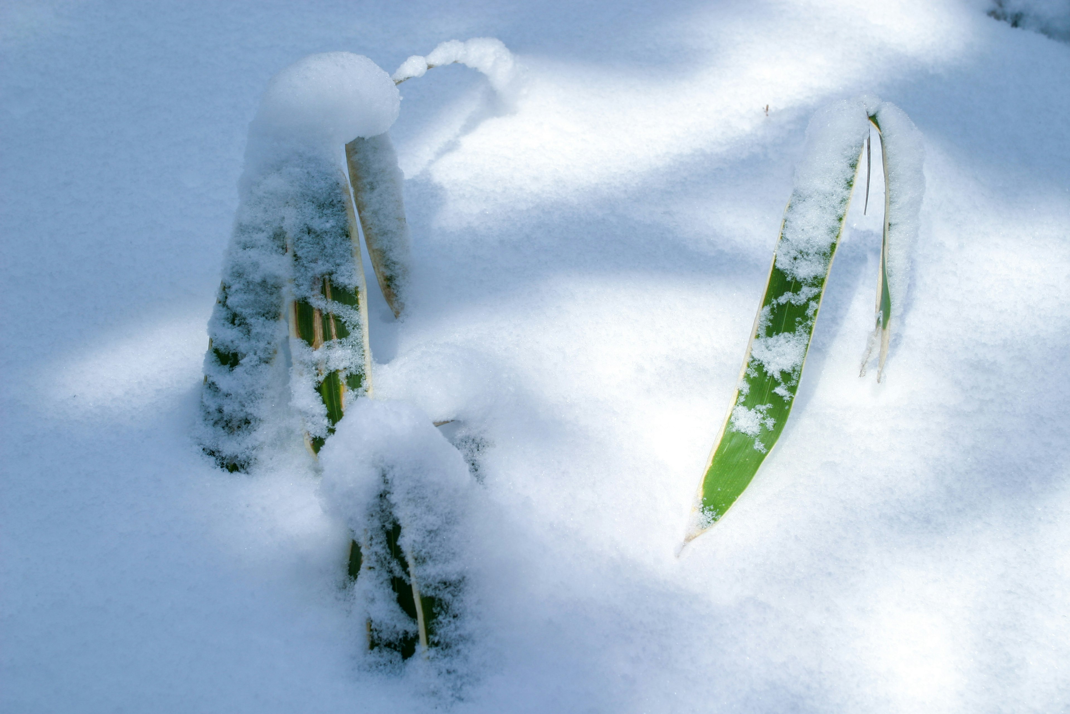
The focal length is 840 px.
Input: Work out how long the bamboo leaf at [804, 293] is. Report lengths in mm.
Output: Approximately 182 mm.
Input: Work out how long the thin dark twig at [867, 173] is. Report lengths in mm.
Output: Approximately 36 mm.
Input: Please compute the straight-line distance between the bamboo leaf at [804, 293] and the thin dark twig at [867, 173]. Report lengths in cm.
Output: Approximately 12.2 cm.
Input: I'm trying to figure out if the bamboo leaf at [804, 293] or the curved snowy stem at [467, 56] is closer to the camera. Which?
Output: The bamboo leaf.
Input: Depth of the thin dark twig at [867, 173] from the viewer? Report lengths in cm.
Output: Approximately 40.7 cm.
